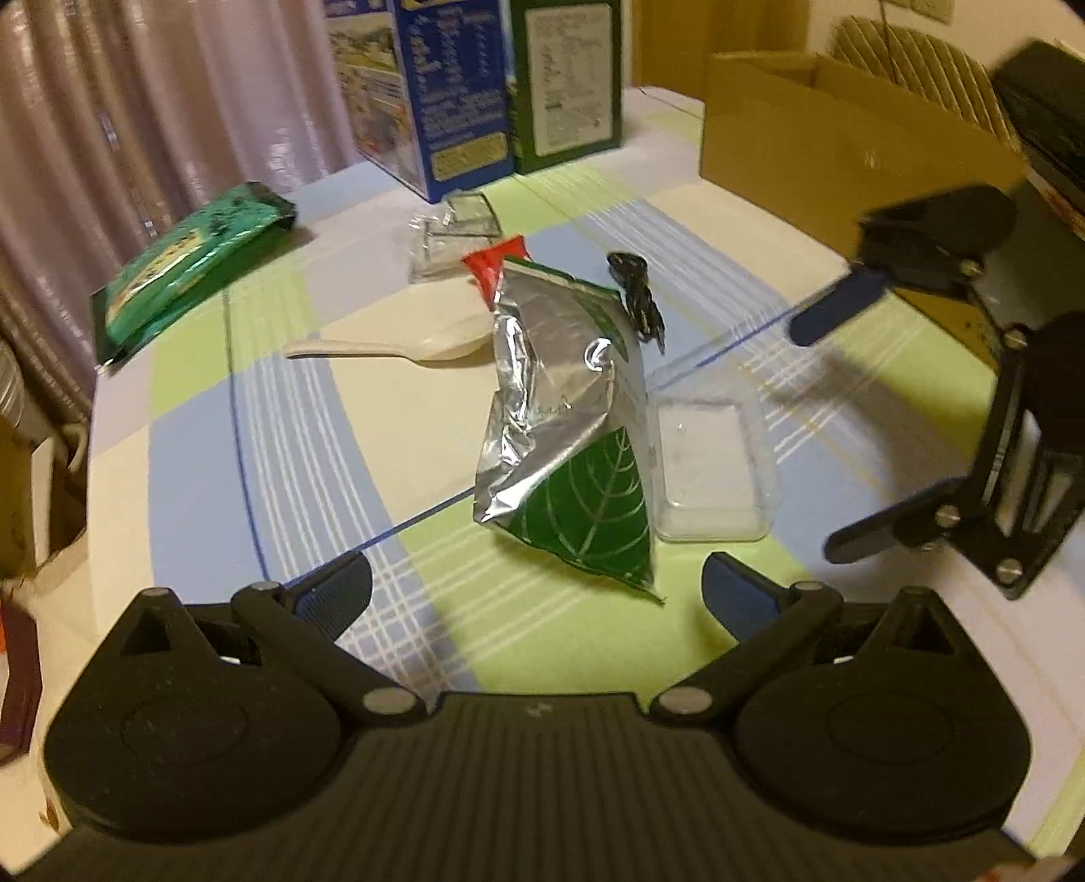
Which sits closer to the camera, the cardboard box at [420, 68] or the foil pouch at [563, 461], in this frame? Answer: The foil pouch
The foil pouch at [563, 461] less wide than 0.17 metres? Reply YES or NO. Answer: YES
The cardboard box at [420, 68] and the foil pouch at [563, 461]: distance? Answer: 34.1 centimetres
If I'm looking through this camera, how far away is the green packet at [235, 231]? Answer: 35.4 centimetres
